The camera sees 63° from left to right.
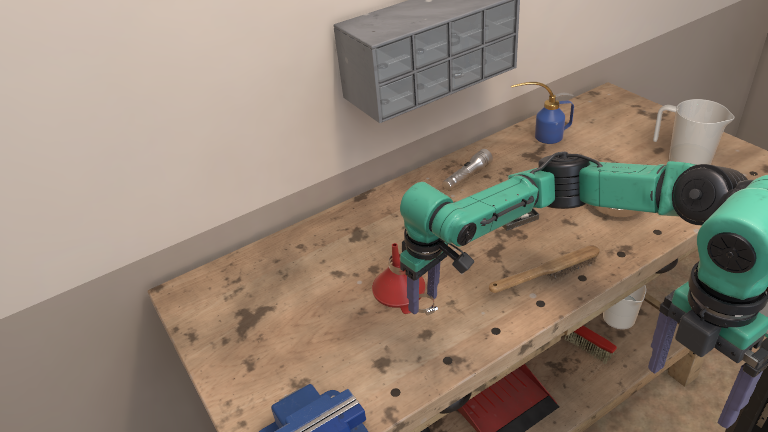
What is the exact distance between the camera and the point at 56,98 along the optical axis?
1.129 metres

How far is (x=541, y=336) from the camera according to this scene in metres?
1.232

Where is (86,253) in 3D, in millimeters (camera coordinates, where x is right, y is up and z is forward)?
(-625, -79, 1310)

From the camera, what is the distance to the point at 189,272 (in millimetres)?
1445

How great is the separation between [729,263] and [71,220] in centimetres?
117.1

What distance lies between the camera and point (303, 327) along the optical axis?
1284 mm

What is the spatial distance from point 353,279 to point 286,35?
0.544m

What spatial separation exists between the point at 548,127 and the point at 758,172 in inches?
20.64

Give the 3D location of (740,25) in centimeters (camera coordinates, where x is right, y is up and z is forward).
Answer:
(131.8, 70.4, 230.6)

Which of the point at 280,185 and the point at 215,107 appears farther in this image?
the point at 280,185

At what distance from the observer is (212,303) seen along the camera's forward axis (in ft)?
4.462

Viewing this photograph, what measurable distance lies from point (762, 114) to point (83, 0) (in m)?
2.588

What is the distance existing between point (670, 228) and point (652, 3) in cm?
89.1

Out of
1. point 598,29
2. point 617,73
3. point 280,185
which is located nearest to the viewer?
point 280,185

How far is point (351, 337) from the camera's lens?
4.108ft

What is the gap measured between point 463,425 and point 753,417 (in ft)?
2.523

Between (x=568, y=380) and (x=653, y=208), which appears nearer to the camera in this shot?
(x=653, y=208)

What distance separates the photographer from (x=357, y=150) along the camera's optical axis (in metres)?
1.582

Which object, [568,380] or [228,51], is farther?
[568,380]

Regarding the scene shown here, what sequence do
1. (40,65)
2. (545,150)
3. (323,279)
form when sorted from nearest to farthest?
1. (40,65)
2. (323,279)
3. (545,150)

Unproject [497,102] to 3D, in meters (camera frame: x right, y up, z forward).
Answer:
(0.324, 0.324, 1.782)

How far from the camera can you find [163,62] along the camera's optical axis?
1.203 metres

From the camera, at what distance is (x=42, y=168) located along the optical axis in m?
1.176
